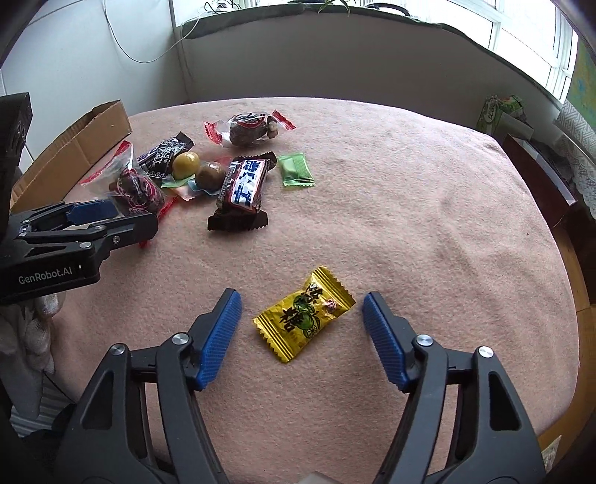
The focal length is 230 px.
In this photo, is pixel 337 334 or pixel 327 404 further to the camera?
pixel 337 334

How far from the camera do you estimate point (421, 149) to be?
0.215m

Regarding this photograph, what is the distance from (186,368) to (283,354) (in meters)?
0.052

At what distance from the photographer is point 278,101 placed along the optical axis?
0.938 feet

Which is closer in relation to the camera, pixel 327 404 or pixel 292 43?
pixel 327 404

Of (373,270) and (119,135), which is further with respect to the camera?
(119,135)

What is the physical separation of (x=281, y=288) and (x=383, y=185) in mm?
119

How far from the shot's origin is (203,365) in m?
0.065

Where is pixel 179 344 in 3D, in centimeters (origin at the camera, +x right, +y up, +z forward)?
(-4.3, -3.9, 6.8)

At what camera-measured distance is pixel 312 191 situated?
0.174 meters

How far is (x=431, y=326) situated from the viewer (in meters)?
0.107

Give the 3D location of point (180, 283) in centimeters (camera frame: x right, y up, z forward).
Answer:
(-7.4, -3.0, 12.6)

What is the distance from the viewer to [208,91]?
67.1cm

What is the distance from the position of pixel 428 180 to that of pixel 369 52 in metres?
0.599

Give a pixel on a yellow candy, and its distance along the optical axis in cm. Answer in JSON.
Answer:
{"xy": [304, 315], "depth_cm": 10.7}

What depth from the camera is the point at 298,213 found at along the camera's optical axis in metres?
0.161

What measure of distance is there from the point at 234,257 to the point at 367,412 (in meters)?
0.116

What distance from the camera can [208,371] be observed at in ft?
0.221
